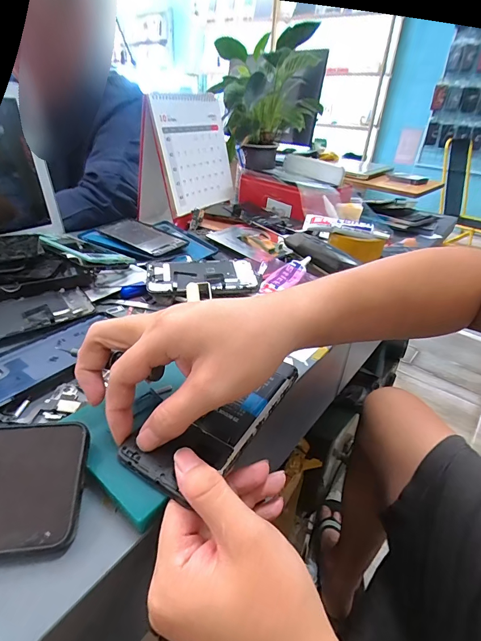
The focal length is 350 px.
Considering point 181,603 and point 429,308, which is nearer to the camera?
point 181,603

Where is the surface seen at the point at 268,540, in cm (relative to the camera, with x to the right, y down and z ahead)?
(1.5, 12.0, 19.2)

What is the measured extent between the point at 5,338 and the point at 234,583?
1.057ft

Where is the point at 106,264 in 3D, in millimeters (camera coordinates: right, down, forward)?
(-181, -75, 473)

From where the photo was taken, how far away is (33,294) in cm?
42.4

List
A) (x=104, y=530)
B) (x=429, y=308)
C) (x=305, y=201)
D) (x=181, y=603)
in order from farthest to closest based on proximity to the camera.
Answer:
(x=305, y=201) > (x=429, y=308) > (x=104, y=530) > (x=181, y=603)

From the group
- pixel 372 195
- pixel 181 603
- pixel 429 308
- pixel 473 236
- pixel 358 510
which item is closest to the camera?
pixel 181 603

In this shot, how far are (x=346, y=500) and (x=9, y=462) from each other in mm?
712

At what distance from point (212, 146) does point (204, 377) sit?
65.3 cm

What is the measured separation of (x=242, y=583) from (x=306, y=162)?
0.814 metres

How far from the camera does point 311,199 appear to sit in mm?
664

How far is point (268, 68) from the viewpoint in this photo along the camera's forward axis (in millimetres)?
784

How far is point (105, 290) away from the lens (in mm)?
453

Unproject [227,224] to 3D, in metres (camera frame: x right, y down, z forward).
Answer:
(-0.026, -0.184, 0.673)

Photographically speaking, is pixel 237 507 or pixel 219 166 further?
pixel 219 166

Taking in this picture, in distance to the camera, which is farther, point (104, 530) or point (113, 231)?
point (113, 231)

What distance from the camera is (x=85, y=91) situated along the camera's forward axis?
623 millimetres

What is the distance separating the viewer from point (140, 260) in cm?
52.1

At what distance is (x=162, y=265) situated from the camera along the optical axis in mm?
477

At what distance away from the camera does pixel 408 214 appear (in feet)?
2.455

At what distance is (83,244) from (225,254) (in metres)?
0.221

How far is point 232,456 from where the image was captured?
0.804ft

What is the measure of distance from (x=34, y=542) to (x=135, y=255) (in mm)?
396
